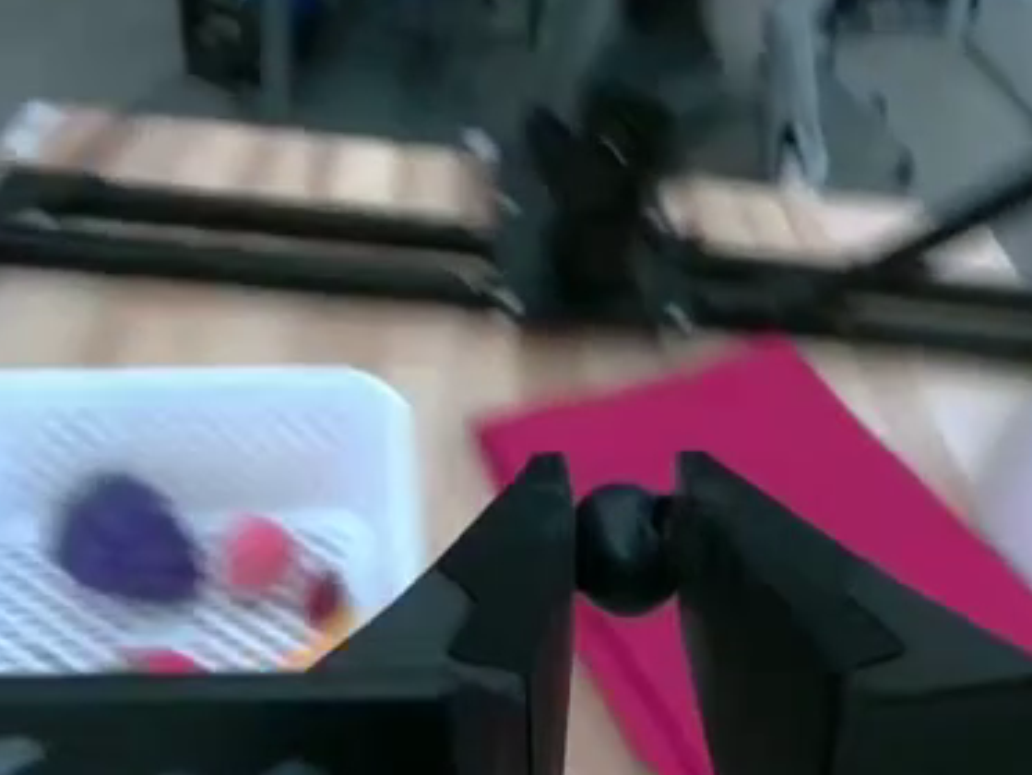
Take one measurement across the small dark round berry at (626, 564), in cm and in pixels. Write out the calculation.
Physical span ≈ 1.5 cm
Edges: (626, 485), (626, 615)
Apparent span = 615 - 485 = 130 px
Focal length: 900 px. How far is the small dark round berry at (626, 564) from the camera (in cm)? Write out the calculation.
Distance = focal length * physical span / apparent span = 900 * 1.5 / 130 = 10.4 cm
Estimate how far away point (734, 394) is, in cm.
52.9
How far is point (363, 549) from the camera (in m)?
0.42
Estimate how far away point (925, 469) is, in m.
0.52
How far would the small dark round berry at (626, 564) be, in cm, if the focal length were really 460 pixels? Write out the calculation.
Distance = focal length * physical span / apparent span = 460 * 1.5 / 130 = 5.3 cm
